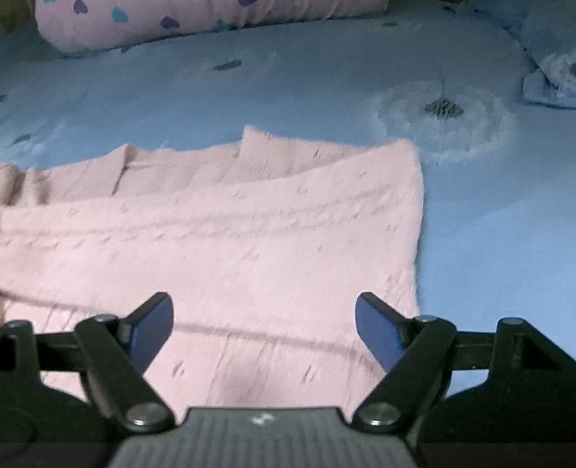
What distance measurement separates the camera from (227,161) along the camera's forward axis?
1.225ft

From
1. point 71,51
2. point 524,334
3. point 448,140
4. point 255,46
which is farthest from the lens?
point 71,51

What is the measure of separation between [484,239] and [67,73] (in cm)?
89.8

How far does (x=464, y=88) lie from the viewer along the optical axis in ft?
1.465

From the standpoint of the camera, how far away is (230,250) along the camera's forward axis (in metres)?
0.278

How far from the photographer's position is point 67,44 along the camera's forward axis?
32.01 inches

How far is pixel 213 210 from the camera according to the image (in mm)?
307

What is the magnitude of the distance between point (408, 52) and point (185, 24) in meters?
0.498

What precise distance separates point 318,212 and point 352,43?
467 millimetres

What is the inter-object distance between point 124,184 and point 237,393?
0.831 ft

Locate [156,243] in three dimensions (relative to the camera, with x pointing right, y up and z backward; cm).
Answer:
(-9.7, -0.8, -28.7)

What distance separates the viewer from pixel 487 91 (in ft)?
1.434

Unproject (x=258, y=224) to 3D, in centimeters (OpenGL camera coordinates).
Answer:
(-2.2, 0.7, -29.4)

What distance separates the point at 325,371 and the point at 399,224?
0.373ft

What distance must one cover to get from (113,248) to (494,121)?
1.282 ft

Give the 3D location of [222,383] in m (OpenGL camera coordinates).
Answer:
(-0.034, -0.080, -0.202)

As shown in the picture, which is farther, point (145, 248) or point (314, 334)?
point (145, 248)

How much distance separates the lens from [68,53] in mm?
857

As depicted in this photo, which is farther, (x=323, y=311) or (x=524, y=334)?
(x=323, y=311)

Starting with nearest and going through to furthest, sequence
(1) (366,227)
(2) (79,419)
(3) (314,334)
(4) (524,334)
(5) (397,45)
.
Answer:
1. (2) (79,419)
2. (4) (524,334)
3. (3) (314,334)
4. (1) (366,227)
5. (5) (397,45)

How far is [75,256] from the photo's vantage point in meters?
0.278

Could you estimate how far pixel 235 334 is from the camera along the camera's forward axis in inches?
8.92

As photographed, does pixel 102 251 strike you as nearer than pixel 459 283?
No
